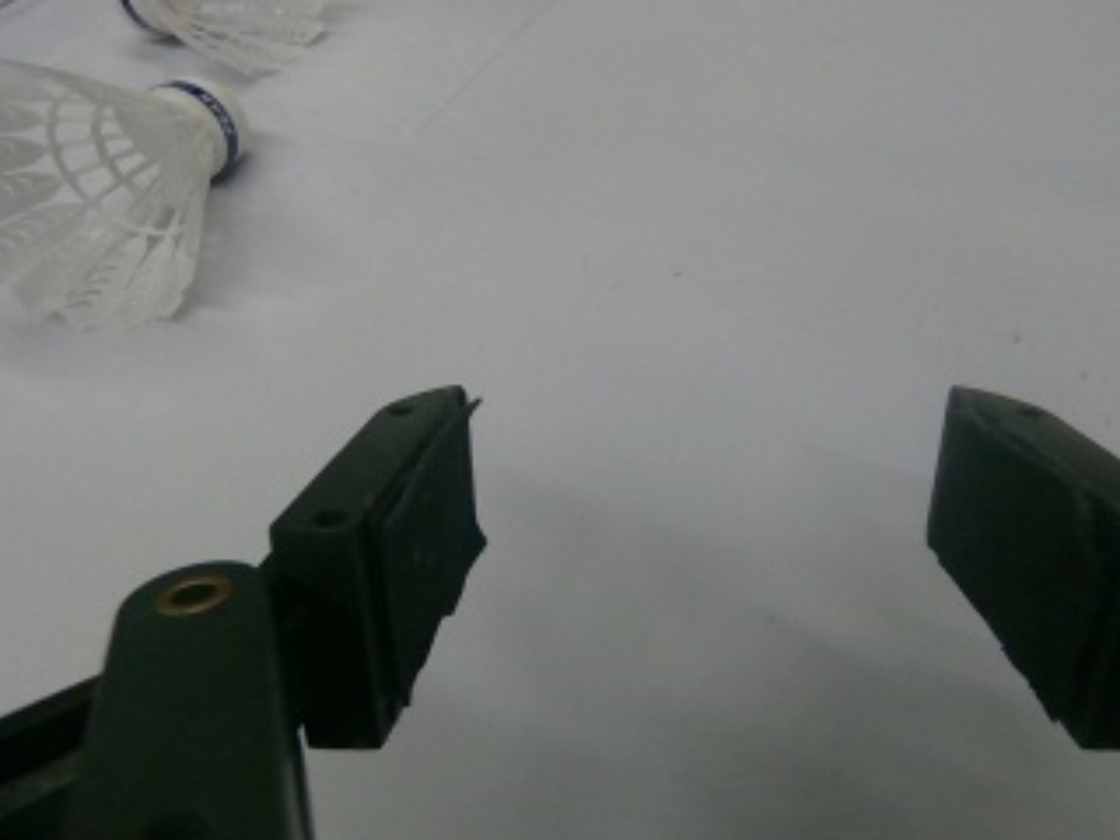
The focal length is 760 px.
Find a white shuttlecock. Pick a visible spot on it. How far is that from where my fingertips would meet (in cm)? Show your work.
Where the fingertips would meet: pixel (703, 464), depth ~ 11.2 cm
White shuttlecock: pixel (64, 166), depth ~ 19.0 cm
Forward = object depth - fingertip depth = 19.0 - 11.2 = 7.8 cm
Right of the fingertips ~ -15.4 cm
Down from the fingertips ~ -7.0 cm
Distance = sqrt(forward**2 + right**2 + down**2) = sqrt(7.8**2 + (-15.4)**2 + (-7.0)**2) = 18.6 cm
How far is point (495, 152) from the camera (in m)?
0.218
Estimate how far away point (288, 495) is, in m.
0.149
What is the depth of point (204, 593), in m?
0.065
